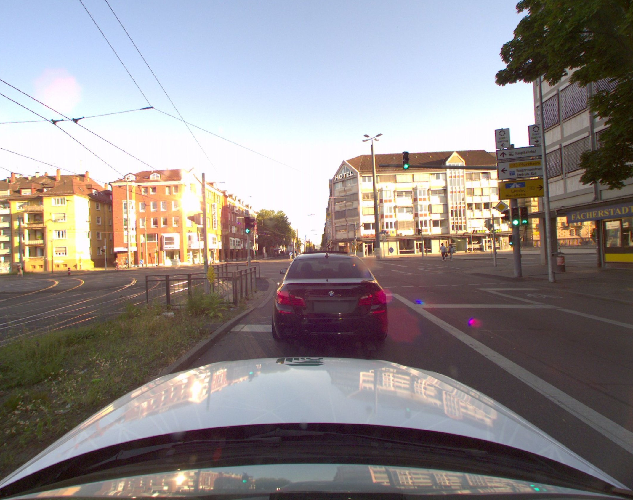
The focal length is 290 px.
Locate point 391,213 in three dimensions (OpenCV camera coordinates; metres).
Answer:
(14.33, -7.09, 57.11)

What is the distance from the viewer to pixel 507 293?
9655mm

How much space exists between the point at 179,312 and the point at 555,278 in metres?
13.7

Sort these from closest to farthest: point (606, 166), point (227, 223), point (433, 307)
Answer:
point (433, 307) → point (606, 166) → point (227, 223)

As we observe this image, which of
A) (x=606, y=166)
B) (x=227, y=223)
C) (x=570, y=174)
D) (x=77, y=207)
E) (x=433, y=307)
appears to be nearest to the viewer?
(x=433, y=307)

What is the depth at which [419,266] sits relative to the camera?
2218cm

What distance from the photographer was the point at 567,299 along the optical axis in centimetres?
855

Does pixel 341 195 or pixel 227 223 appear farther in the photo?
pixel 227 223

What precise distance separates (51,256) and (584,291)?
2916 inches

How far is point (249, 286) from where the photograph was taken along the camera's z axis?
9.30 m

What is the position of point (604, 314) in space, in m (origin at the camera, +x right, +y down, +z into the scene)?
(6.21, 1.38, 6.74)

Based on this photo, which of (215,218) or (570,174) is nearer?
(570,174)

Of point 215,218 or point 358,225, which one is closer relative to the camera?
point 358,225

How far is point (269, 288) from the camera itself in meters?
9.98

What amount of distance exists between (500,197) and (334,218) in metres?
47.6

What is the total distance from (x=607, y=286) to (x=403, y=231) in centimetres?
4865

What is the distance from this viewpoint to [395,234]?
56.6 metres

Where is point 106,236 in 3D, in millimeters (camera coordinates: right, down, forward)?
(-47957, -3067, 62089)

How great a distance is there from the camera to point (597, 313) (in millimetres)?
6738

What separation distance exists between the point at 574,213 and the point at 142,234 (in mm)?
62646

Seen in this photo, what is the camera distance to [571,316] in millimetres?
6572

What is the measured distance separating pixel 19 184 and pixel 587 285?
90.1 metres

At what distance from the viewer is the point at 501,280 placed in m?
13.1
